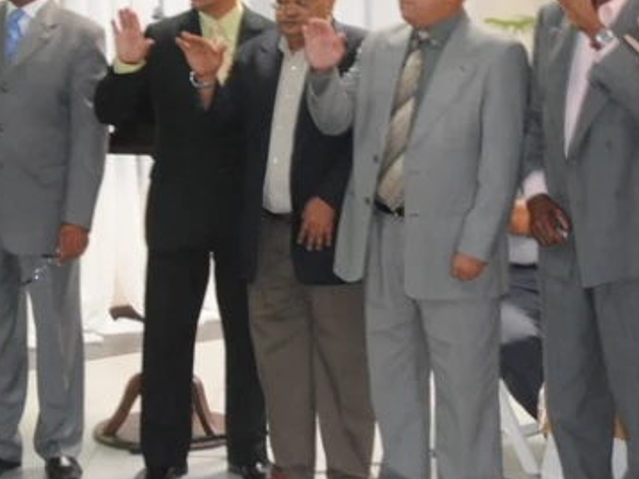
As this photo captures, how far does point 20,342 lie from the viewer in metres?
4.91

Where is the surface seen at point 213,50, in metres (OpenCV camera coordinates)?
(-0.28, -0.50, 4.28)

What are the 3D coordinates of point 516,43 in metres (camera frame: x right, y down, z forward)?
(0.49, -0.48, 3.99)

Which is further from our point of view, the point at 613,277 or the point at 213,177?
the point at 213,177

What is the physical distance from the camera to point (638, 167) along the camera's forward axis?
3.77 metres

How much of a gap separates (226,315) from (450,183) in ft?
3.42

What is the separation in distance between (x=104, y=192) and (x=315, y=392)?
2.89m

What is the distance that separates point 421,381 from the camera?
4.23 m

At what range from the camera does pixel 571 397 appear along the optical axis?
3998 mm

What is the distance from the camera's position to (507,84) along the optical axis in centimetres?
396

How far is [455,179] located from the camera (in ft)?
13.1

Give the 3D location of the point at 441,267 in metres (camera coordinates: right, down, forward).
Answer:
(0.30, 0.07, 4.01)

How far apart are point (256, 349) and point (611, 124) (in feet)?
4.35

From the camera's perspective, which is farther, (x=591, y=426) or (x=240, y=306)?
(x=240, y=306)

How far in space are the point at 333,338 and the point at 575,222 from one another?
3.05 ft

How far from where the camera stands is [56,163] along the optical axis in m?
4.71

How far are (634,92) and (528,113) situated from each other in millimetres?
468

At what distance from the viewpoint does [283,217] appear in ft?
14.6

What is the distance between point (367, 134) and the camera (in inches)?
162

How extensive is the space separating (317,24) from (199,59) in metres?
0.45
